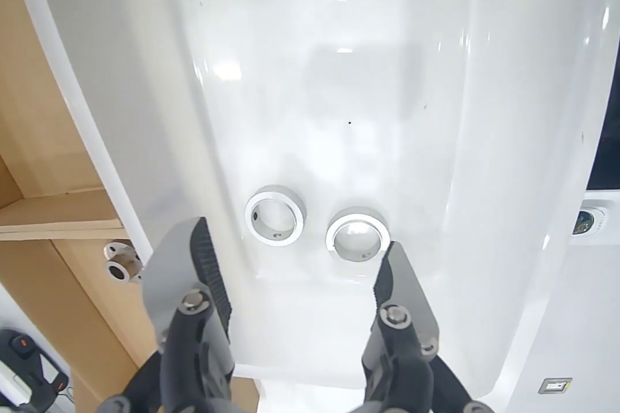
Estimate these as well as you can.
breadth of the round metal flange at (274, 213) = 4.8 centimetres.
